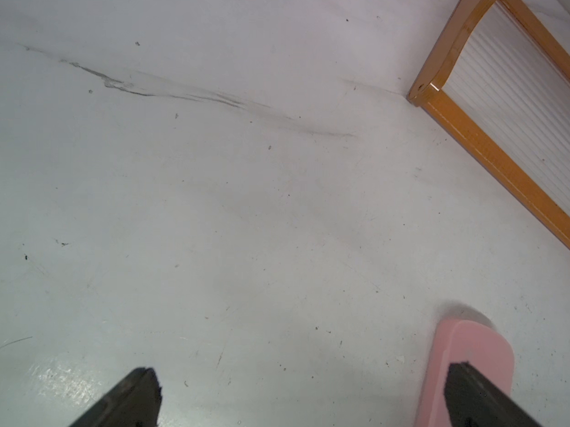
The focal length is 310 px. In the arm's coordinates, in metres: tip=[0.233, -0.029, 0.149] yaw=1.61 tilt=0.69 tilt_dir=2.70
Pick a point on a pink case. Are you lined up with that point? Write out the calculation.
Pink case: at (466, 340)
Spot straight below the gripper: (223, 304)
Error right in the image ≈ 0.219 m
Error up in the image ≈ -0.044 m
Image right, in the arm's axes = (cos(yaw), sin(yaw)) = (cos(1.61), sin(1.61)) = (-0.039, 0.999)
Image up, in the arm's axes = (-sin(yaw), cos(yaw)) = (-0.999, -0.039)
Move = error right × image right + error up × image up = 0.219 × (-0.039, 0.999) + (-0.044) × (-0.999, -0.039) = (0.035, 0.220) m
New position = tip + move = (0.233, -0.029) + (0.035, 0.220) = (0.268, 0.191) m
Distance to move = √(0.035² + 0.220²) = 0.223 m
Lined up (within 0.02 m)? 0.223 ≥ 0.02, so no
